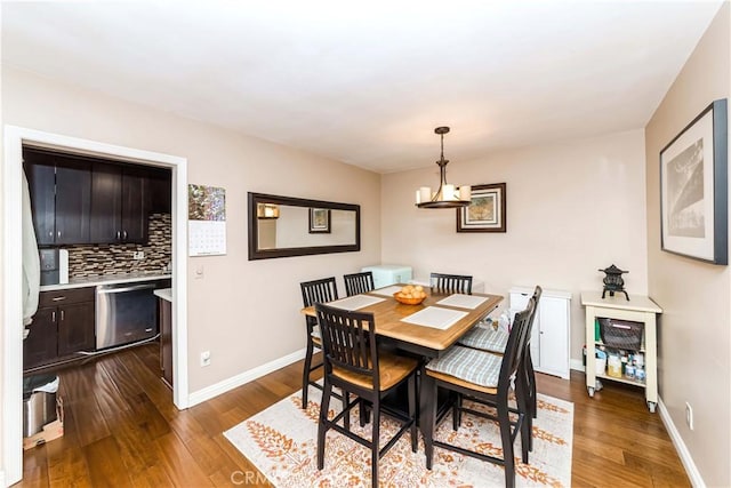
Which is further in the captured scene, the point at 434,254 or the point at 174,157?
the point at 434,254

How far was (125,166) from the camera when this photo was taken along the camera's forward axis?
3.80 metres

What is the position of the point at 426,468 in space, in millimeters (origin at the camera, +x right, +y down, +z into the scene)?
(367, 1345, 1807)

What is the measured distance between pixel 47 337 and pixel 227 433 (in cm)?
263

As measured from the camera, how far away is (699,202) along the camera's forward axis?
1567 mm

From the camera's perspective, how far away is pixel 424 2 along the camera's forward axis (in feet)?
4.24

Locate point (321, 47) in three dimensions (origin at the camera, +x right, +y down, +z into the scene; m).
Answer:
(-0.23, -1.04, 1.59)

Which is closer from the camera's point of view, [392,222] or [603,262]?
[603,262]

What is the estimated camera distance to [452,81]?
1.94 meters

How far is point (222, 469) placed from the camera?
72.2 inches

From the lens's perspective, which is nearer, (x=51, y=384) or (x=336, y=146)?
(x=51, y=384)

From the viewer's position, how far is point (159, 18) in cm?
138

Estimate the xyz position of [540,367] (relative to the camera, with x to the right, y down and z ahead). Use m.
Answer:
(1.80, 1.27, 3.09)

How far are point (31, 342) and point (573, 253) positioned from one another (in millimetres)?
5723

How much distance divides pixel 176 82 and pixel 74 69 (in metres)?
0.53

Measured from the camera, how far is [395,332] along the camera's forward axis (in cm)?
179

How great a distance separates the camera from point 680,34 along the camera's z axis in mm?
1515

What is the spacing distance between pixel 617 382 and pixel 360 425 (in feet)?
8.06

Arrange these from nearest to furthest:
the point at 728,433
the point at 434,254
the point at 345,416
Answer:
the point at 728,433 → the point at 345,416 → the point at 434,254

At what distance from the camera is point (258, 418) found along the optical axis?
234cm

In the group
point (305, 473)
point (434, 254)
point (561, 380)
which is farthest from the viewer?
point (434, 254)

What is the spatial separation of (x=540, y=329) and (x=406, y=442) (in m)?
1.87

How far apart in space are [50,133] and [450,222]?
3.79m
